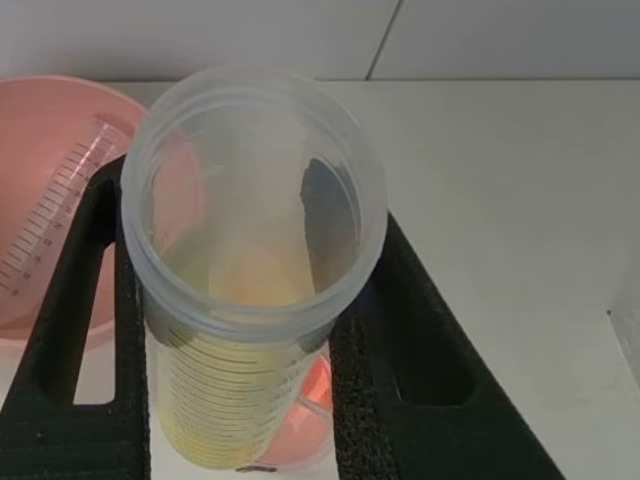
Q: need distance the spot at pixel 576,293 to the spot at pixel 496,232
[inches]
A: About 2.1 in.
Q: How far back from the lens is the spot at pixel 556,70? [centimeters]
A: Approximately 54.5 cm.
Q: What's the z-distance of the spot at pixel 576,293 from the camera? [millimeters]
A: Maybe 462 mm.
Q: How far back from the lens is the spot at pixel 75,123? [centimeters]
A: Roughly 37.1 cm from the viewpoint.
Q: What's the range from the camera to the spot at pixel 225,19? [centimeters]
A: Maybe 43.4 cm.
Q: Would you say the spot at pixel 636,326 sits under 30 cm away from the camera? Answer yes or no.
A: no
